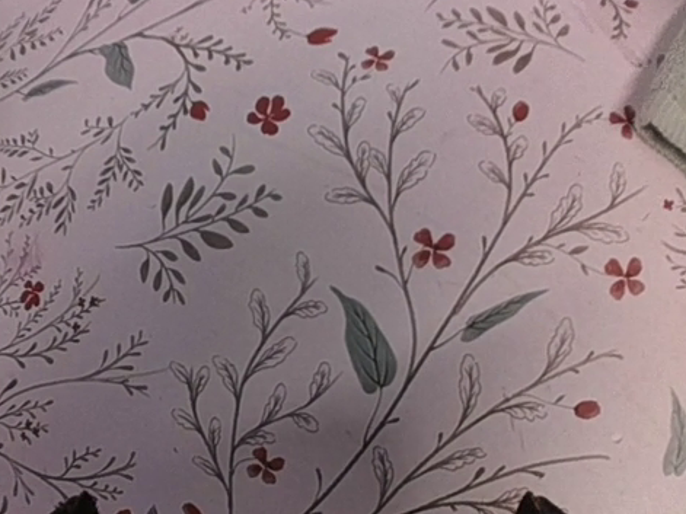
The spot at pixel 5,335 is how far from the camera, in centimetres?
About 18.5 centimetres from the camera.
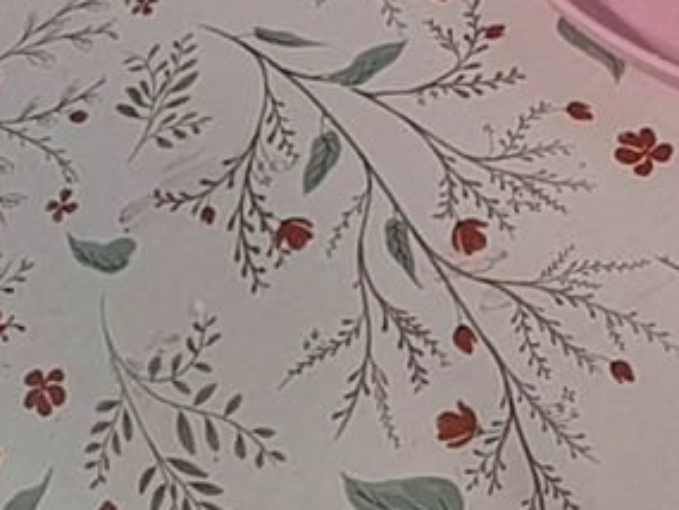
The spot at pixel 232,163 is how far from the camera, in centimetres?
About 26.5 centimetres from the camera.
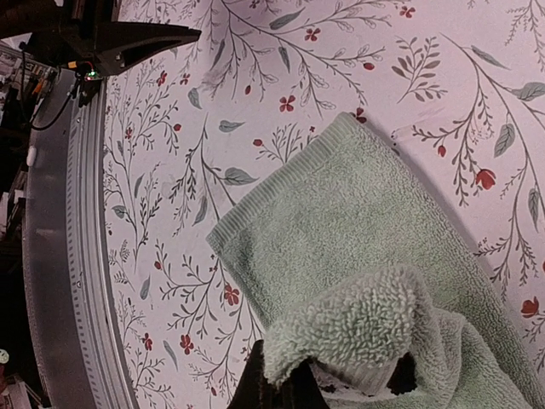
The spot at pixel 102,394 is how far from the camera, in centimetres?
About 30.1 centimetres from the camera.
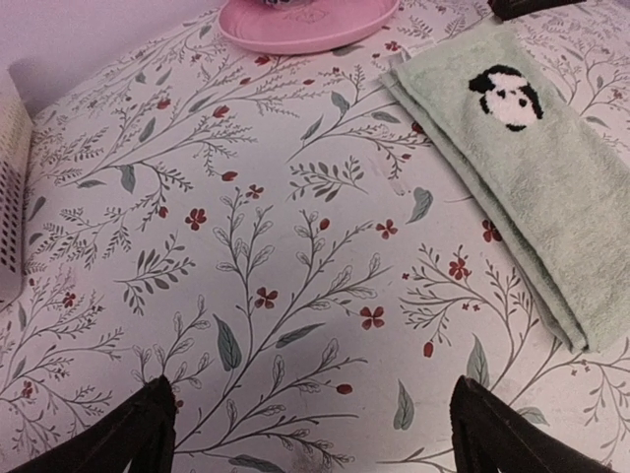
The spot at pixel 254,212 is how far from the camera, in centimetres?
About 22.0 centimetres from the camera.
